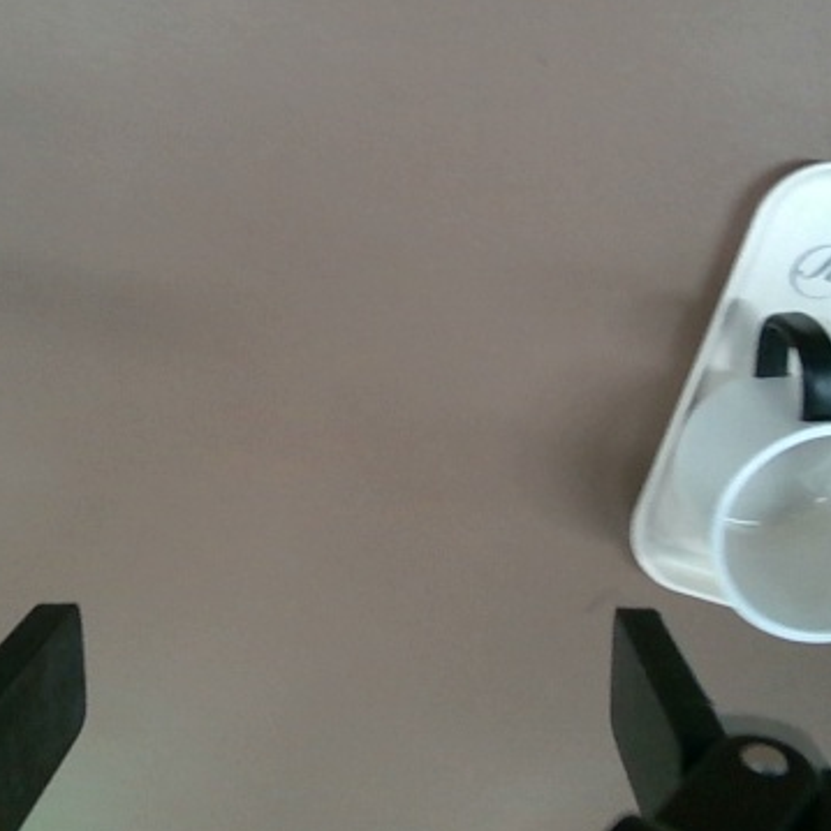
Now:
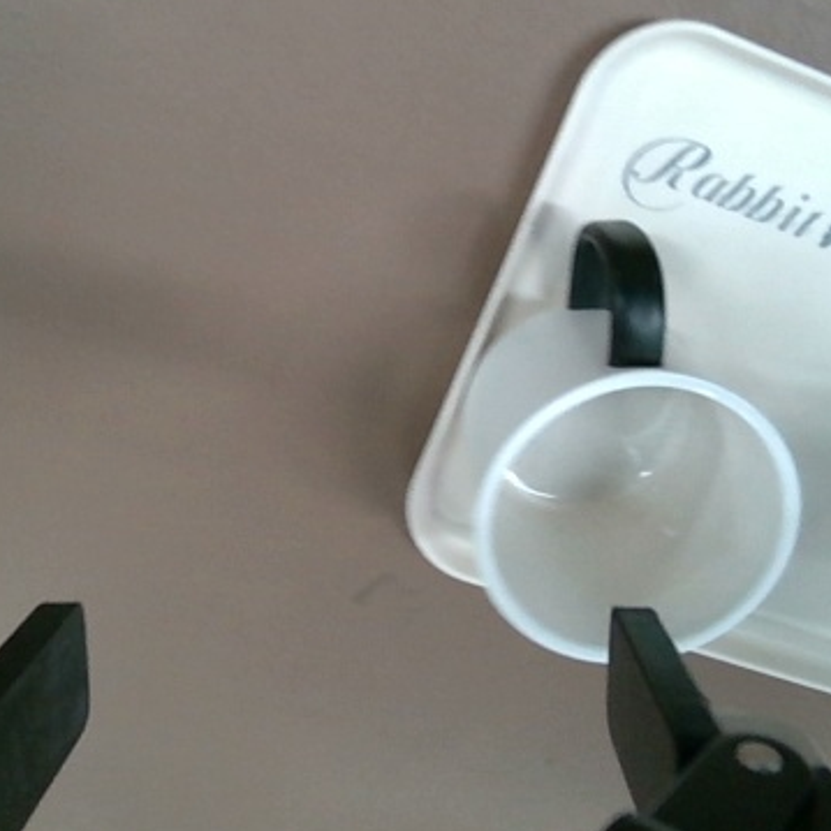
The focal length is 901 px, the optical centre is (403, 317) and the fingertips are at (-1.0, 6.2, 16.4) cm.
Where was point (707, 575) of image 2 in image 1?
out of view
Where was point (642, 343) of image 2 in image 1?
[825, 403]
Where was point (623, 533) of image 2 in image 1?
[809, 548]
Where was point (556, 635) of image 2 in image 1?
[778, 624]
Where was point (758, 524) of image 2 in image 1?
out of view
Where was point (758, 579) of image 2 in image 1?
out of view
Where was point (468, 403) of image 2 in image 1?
[678, 453]
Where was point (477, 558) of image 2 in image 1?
[704, 572]
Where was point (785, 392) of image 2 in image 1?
out of view
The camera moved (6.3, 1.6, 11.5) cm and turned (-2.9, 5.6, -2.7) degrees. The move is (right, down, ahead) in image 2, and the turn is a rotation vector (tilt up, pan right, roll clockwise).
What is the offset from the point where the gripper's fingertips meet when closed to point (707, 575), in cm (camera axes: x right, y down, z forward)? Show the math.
Same point in image 1: out of view, so can't triangulate
Estimated depth ≈ 29.1 cm
Right of the camera = (x − centre x) × depth ÷ focal length = (707 − 403) × 29.1 ÷ 901 = 9.8 cm
Down from the camera = (y − centre y) × depth ÷ focal length = (575 − 317) × 29.1 ÷ 901 = 8.3 cm
Offset = (right, down, depth) − fingertips = (9.8, 8.3, 29.1) − (-1.0, 6.2, 16.4) = (10.8, 2.1, 12.7) cm
If I closed now, would that point be between the fingertips? no
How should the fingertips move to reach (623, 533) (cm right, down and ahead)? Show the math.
Same point in image 1: (809, 548)
Lens distortion: small
Corrected for the turn = (809, 548) rotated by (2.9, -5.6, 2.7) degrees = (694, 508)
Disparity in x = 694 − 623 = 71 px
Pixels from centre = 694 − 403 = 291 px
Depth = (focal length × move right − pixels from centre × move ahead) ÷ disparity = (901 × 6.3 − 291 × 11.5) ÷ 71 = (5676.3 − 3346.5) ÷ 71 = 2329.8 ÷ 71 = 32.8 cm
Right of the camera = (x − centre x) × depth ÷ focal length = (623 − 403) × 32.8 ÷ 901 = 8.0 cm
Down from the camera = (y − centre y) × depth ÷ focal length = (533 − 317) × 32.8 ÷ 901 = 7.9 cm
Offset = (right, down, depth) − fingertips = (8.0, 7.9, 32.8) − (-1.0, 6.2, 16.4) = (9.0, 1.7, 16.4) cm
If I closed now, would that point be between the fingertips? no
